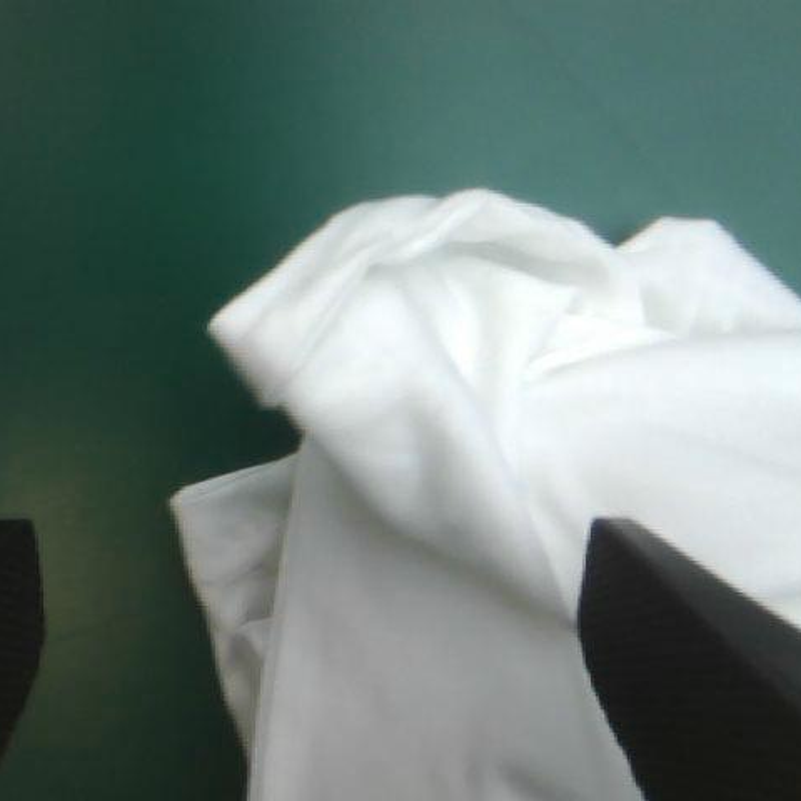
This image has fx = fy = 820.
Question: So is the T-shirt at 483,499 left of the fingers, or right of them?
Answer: right

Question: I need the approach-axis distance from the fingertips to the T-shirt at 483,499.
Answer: approximately 30 millimeters

